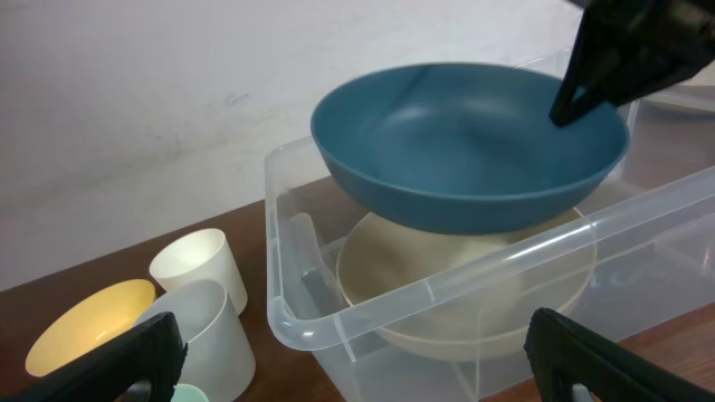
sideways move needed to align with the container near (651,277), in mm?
Right by 184mm
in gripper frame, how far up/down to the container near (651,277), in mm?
Down by 69mm
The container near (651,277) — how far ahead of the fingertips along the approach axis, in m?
About 0.110m
